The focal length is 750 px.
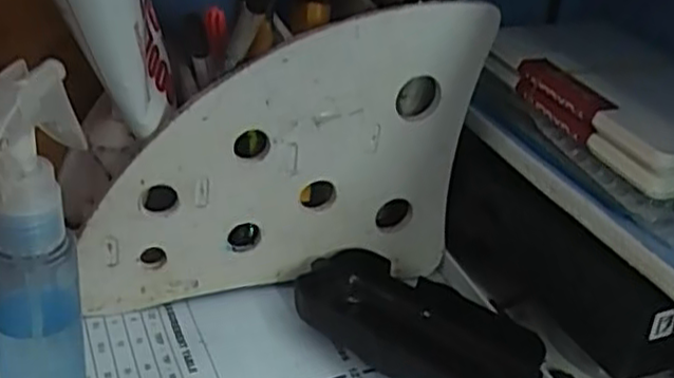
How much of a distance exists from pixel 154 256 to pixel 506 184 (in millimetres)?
159

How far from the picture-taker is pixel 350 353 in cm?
33.2

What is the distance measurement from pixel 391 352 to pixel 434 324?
2.6 cm

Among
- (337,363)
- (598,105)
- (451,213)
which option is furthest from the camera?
(451,213)

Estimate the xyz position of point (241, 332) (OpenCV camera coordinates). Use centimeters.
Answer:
(-4.3, 6.5, 33.7)

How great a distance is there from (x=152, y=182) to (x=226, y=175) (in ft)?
0.10

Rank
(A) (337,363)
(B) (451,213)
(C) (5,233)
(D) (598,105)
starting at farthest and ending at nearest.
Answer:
1. (B) (451,213)
2. (A) (337,363)
3. (D) (598,105)
4. (C) (5,233)

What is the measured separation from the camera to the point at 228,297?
35.1 cm

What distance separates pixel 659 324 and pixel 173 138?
0.643 ft

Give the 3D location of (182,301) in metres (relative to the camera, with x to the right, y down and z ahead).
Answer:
(-0.072, 0.052, 0.345)

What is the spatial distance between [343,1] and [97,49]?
11.9 cm

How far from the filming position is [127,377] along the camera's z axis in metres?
0.30

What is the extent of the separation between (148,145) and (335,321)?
0.12 metres

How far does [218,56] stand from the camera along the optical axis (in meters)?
0.29

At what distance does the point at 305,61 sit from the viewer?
0.979 feet

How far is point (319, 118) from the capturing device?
314mm

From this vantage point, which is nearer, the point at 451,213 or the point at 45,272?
the point at 45,272

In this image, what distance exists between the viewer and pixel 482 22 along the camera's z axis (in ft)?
1.04

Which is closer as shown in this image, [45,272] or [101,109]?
[45,272]

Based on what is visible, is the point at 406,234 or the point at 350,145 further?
the point at 406,234

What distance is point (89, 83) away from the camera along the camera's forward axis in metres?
0.32

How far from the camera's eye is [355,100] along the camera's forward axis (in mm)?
314

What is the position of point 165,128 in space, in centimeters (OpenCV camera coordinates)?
(-6.7, -2.4, 29.5)
